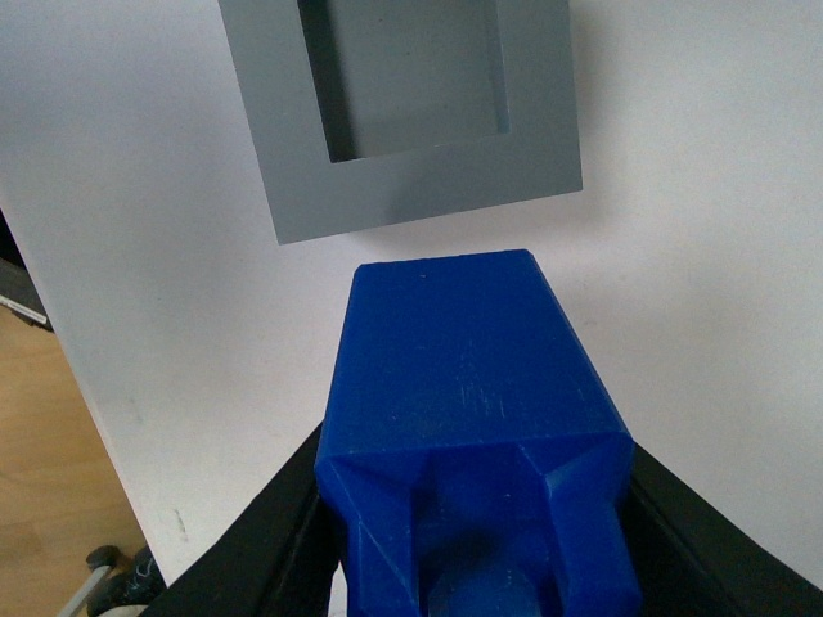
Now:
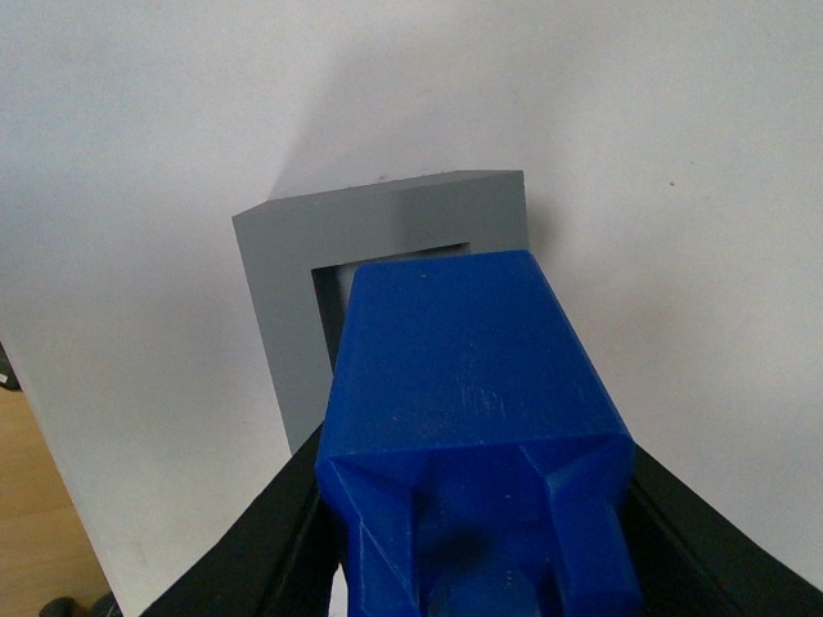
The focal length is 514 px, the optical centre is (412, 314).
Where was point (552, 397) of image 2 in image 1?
on the gripper
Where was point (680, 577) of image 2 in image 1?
on the gripper
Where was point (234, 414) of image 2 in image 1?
[231, 248]
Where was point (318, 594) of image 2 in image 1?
on the gripper
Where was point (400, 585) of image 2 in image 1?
on the gripper
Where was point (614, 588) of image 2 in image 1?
on the gripper
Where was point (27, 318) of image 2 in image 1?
[6, 126]
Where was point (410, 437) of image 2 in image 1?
on the gripper
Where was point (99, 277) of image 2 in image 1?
[81, 80]
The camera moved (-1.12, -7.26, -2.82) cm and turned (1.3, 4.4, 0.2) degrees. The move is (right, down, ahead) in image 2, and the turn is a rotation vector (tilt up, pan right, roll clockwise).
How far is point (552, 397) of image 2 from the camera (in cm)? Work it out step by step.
Match in image 1: it moves with the camera, so can't triangulate
Depth ≈ 7.6 cm
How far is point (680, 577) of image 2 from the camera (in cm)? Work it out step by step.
Match in image 1: it moves with the camera, so can't triangulate
Depth ≈ 6.7 cm
